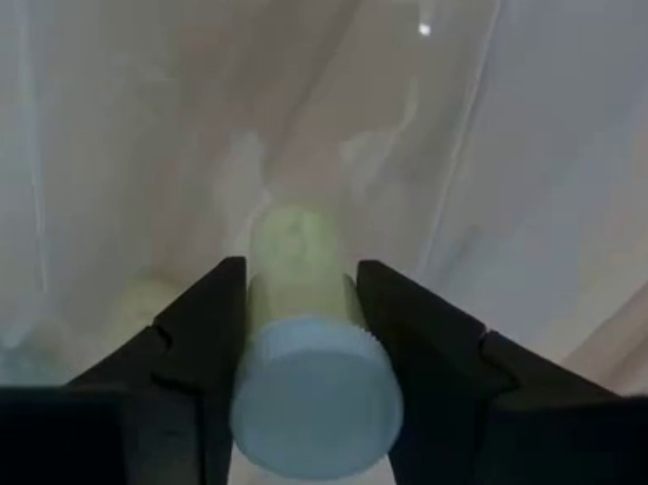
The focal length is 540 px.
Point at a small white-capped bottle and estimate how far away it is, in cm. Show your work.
Pixel: (314, 375)
Edges: (247, 336), (384, 353)
Apparent size = sqrt((384 - 247)^2 + (353 - 336)^2) = 138 px
Actual size ≈ 2.0 cm
Depth = focal length * actual size / apparent size = 540 * 2.0 / 138 = 7.8 cm
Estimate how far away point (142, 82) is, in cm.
13.4
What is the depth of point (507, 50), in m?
0.122
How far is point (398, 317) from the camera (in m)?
0.081
